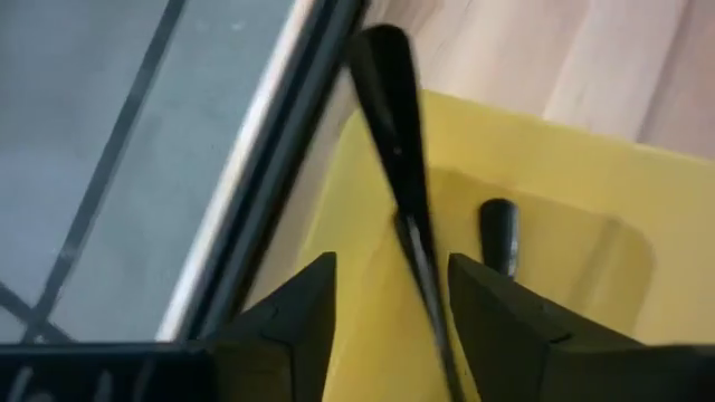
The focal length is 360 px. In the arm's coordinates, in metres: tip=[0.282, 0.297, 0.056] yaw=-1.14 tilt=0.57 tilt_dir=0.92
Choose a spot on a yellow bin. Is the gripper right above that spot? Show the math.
Yellow bin: pixel (615, 197)
Where the gripper would land: (419, 264)
Error right in the picture ≈ 0.081 m
Error up in the picture ≈ 0.027 m
Picture right, in the arm's axes = (cos(yaw), sin(yaw)) = (cos(-1.14), sin(-1.14)) = (0.418, -0.909)
Picture up, in the arm's axes = (-sin(yaw), cos(yaw)) = (0.909, 0.418)
Move = error right * picture right + error up * picture up = 0.081 * (0.418, -0.909) + 0.027 * (0.909, 0.418) = (0.058, -0.062) m
Target = tip + move = (0.282, 0.297) + (0.058, -0.062) = (0.340, 0.235) m
Distance to move = sqrt(0.058^2 + (-0.062)^2) = 0.085 m
Lined up (within 0.02 m)? 0.085 >= 0.02, so no
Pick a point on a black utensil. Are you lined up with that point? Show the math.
Black utensil: pixel (378, 51)
Where the gripper would land: (419, 264)
Error right in the picture ≈ 0.002 m
Error up in the picture ≈ 0.057 m
Picture right, in the arm's axes = (cos(yaw), sin(yaw)) = (cos(-1.14), sin(-1.14)) = (0.418, -0.909)
Picture up, in the arm's axes = (-sin(yaw), cos(yaw)) = (0.909, 0.418)
Move = error right * picture right + error up * picture up = 0.002 * (0.418, -0.909) + 0.057 * (0.909, 0.418) = (0.053, 0.022) m
Target = tip + move = (0.282, 0.297) + (0.053, 0.022) = (0.335, 0.319) m
Distance to move = sqrt(0.053^2 + 0.022^2) = 0.057 m
Lined up (within 0.02 m)? 0.057 >= 0.02, so no
